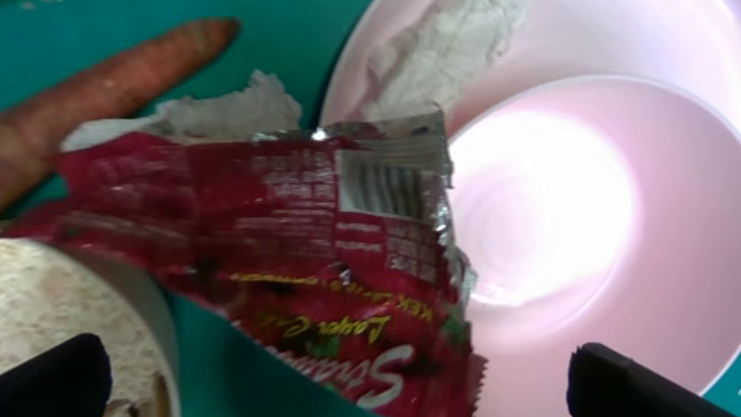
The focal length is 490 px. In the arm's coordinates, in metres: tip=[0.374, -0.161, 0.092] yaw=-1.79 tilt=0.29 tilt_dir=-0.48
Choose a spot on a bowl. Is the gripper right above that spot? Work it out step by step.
Bowl: pixel (612, 206)
Going straight down, the gripper lands at: (331, 330)
Error right in the picture ≈ 0.114 m
Error up in the picture ≈ 0.011 m
Picture right, in the arm's axes = (cos(yaw), sin(yaw)) = (cos(-1.79), sin(-1.79)) = (-0.217, -0.976)
Picture up, in the arm's axes = (-sin(yaw), cos(yaw)) = (0.976, -0.217)
Move = error right × picture right + error up × picture up = 0.114 × (-0.217, -0.976) + 0.011 × (0.976, -0.217) = (-0.014, -0.114) m
Goal = tip + move = (0.374, -0.161) + (-0.014, -0.114) = (0.360, -0.275) m
Length of the move = √((-0.014)² + (-0.114)²) = 0.115 m
Lined up (within 0.02 m)? 0.115 ≥ 0.02, so no
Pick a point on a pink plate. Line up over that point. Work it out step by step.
Pink plate: pixel (674, 3)
Going straight down, the gripper lands at: (331, 330)
Error right in the picture ≈ 0.125 m
Error up in the picture ≈ 0.086 m
Picture right, in the arm's axes = (cos(yaw), sin(yaw)) = (cos(-1.79), sin(-1.79)) = (-0.217, -0.976)
Picture up, in the arm's axes = (-sin(yaw), cos(yaw)) = (0.976, -0.217)
Move = error right × picture right + error up × picture up = 0.125 × (-0.217, -0.976) + 0.086 × (0.976, -0.217) = (0.057, -0.141) m
Goal = tip + move = (0.374, -0.161) + (0.057, -0.141) = (0.431, -0.302) m
Length of the move = √(0.057² + (-0.141)²) = 0.152 m
Lined up before moving (within 0.02 m)? 0.152 ≥ 0.02, so no
